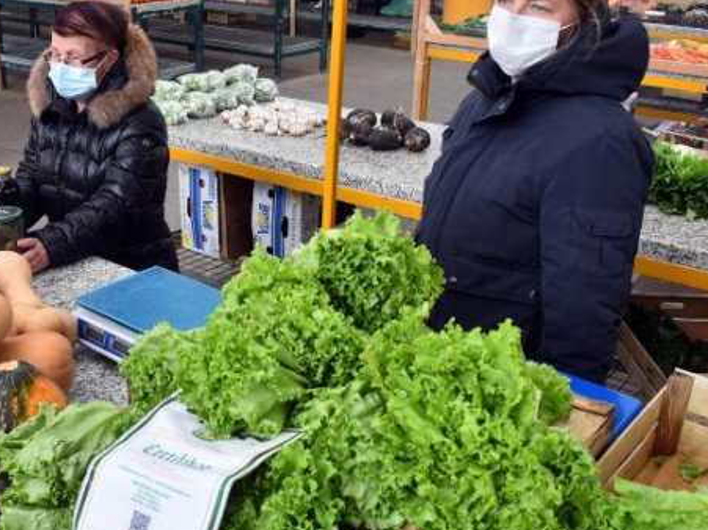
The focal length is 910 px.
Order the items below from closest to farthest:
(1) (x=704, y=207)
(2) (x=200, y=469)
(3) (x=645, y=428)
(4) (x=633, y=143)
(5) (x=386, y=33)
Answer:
(2) (x=200, y=469), (3) (x=645, y=428), (4) (x=633, y=143), (1) (x=704, y=207), (5) (x=386, y=33)

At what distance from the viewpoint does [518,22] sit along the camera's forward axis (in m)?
2.38

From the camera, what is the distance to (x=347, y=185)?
13.9 feet

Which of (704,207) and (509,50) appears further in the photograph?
(704,207)

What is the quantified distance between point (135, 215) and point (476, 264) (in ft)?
4.36

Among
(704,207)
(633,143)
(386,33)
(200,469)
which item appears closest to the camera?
(200,469)

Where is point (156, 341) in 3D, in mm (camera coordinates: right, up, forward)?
(-349, -135, 1588)

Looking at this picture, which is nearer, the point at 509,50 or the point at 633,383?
the point at 509,50

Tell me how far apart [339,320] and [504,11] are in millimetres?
1233

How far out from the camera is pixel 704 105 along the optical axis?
7962 millimetres

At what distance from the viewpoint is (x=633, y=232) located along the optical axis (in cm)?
226

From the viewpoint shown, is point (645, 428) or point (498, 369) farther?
point (645, 428)

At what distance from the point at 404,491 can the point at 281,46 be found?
10658 mm

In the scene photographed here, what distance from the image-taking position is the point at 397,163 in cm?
444

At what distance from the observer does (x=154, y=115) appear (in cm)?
321

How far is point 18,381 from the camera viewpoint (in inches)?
68.1

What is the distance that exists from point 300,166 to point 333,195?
45.2 inches

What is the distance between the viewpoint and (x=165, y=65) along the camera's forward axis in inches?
460

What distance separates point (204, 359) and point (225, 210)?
11.6 ft

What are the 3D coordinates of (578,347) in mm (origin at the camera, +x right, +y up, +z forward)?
(539, -201, 2298)

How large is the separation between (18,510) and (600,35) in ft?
5.64

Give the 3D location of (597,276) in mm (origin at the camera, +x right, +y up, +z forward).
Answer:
(567, -28, 2233)

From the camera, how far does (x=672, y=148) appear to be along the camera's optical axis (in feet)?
13.8
